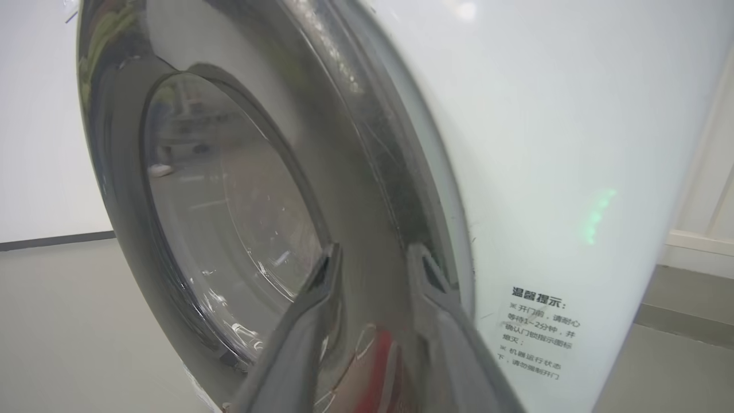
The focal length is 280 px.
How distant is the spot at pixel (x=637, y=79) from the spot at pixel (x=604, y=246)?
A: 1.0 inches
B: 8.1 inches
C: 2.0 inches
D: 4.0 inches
C
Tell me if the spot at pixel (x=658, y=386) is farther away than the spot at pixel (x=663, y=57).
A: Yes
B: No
A
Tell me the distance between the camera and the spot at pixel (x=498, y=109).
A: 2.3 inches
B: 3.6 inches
B
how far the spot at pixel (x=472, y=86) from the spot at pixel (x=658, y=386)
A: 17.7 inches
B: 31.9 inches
B
